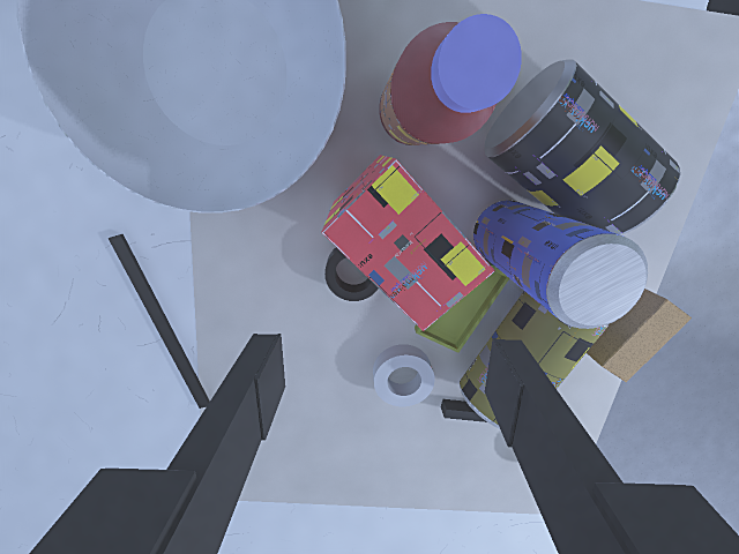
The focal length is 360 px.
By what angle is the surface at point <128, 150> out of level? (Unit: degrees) 46 deg.
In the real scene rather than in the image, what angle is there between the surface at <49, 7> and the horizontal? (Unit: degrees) 58 deg.
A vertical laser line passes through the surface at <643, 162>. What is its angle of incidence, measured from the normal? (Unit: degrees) 19 deg.
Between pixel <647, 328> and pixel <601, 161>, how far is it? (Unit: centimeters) 15.6 cm.
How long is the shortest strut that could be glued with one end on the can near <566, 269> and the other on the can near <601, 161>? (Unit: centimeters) 0.4 cm.
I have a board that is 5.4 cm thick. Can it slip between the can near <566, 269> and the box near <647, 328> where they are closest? Yes.
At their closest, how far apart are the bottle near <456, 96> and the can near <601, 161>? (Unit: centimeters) 3.0 cm.
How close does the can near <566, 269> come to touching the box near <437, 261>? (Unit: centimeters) 2.4 cm.
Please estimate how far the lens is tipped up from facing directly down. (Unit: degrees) 20 deg.
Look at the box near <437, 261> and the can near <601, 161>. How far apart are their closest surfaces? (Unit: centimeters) 5.3 cm.
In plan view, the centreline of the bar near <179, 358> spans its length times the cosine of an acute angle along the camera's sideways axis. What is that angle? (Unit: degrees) 75 deg.
